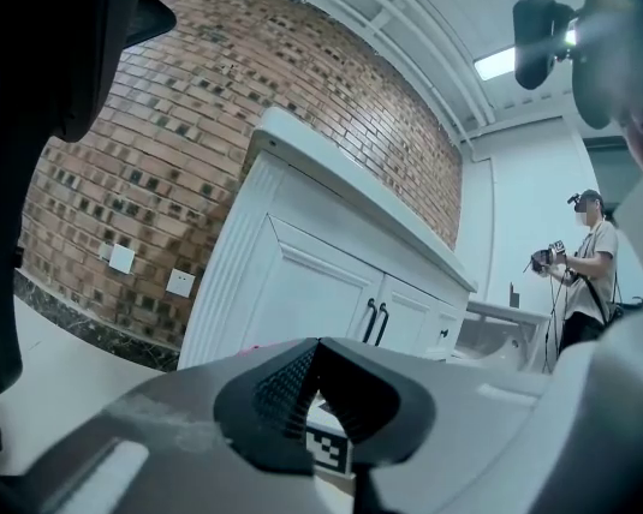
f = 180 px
(1) What distance is the surface at (159, 121) from the camera at in metres?
Solution: It's roughly 0.434 metres from the lens.
(2) I want to know how far the surface at (283, 328) is from the camera. Use metres.
Solution: Roughly 0.297 metres.
(3) Distance to the surface at (179, 142) exceeds distance to the surface at (292, 362) by how much in metres?
Solution: The surface at (179, 142) is farther by 0.413 metres.
(4) When you look at this picture and think about how far things are from the camera, which would you say is nearer, the surface at (439, 326) or the surface at (313, 204)?
Solution: Looks like the surface at (313, 204).
(5) Estimate how far from the lens the surface at (337, 322) is. Use metres.
Solution: Close to 0.351 metres.
